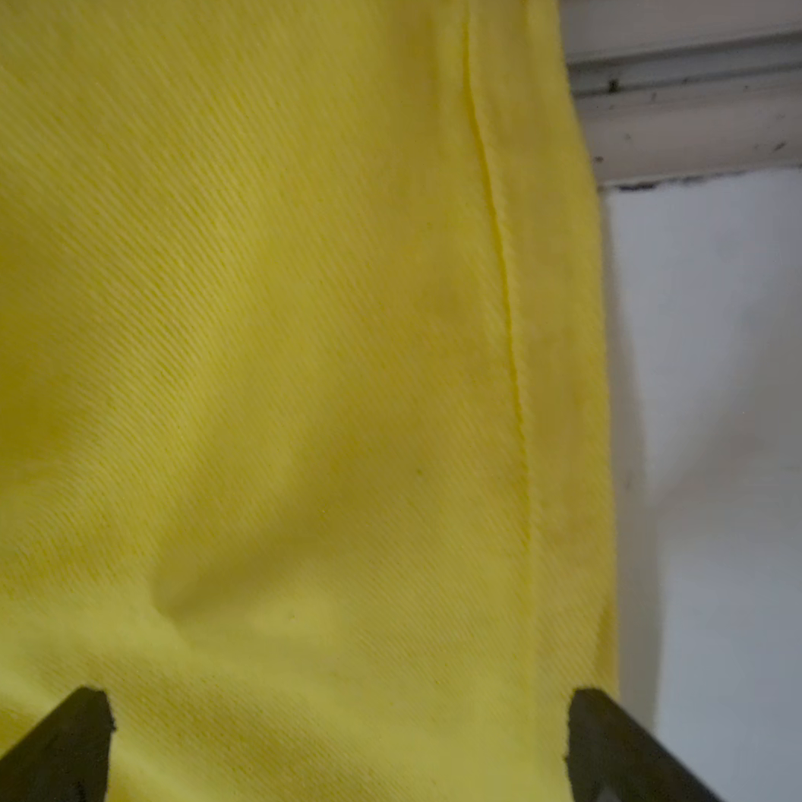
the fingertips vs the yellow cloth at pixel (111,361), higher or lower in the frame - Lower
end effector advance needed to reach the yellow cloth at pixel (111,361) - 2.9 cm
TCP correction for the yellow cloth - Left: 4.1 cm; up: 5.6 cm
